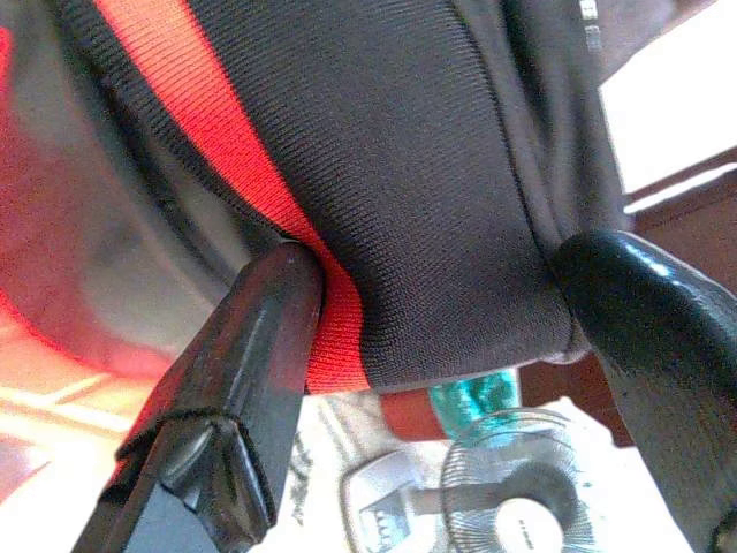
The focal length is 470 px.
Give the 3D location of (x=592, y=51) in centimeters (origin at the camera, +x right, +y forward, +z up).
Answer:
(5.7, 11.9, 5.6)

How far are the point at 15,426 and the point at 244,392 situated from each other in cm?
33.0

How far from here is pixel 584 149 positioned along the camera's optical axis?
0.12 metres

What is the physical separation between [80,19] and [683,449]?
11.5 centimetres

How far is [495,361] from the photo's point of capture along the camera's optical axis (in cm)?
10.1

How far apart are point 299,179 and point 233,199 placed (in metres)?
0.02

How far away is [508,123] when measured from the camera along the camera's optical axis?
9.5 centimetres

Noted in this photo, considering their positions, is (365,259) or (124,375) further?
(124,375)

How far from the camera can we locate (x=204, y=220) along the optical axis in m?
0.13

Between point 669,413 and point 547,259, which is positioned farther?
point 547,259

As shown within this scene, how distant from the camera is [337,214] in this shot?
8.9cm

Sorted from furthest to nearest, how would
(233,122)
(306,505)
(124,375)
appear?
(306,505), (124,375), (233,122)

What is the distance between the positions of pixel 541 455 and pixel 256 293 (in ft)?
2.98

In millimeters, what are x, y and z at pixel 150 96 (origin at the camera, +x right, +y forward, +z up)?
(-38, 80, 30)

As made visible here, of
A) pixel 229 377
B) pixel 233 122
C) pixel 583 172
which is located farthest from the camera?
pixel 583 172

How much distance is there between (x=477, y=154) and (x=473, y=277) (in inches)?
0.97

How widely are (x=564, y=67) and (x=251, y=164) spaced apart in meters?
0.08

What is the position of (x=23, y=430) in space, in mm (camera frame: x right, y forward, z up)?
(-227, 302, -106)

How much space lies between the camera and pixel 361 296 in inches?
3.72

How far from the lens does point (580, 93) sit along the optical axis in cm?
11.2

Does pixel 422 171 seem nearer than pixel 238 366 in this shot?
No

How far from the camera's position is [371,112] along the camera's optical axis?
3.33 inches

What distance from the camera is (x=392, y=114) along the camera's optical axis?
0.282 ft
